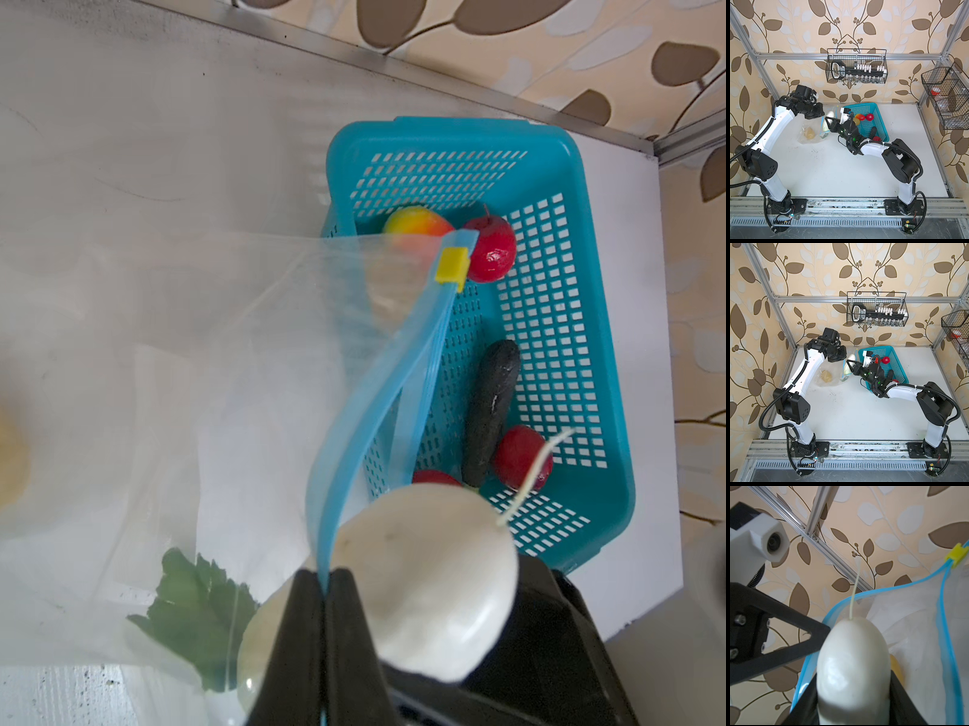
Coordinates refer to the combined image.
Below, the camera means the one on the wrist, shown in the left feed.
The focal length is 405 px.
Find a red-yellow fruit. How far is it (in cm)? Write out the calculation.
Pixel: (414, 223)
Edge pixels: (388, 219), (449, 223)
Apparent size = √((449 − 388)² + (223 − 219)²) = 61 px
Physical size ≈ 5.6 cm
Distance from the camera = focal length × physical size / apparent size = 405 × 5.6 / 61 = 37.2 cm
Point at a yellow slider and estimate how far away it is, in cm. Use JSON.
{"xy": [451, 264], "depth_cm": 16.0}
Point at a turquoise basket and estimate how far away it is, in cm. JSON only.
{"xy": [593, 315], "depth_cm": 37.7}
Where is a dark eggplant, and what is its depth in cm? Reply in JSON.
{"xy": [489, 409], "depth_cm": 41.0}
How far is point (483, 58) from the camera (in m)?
0.45
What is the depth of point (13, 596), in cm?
27.2
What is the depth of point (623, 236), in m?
0.57
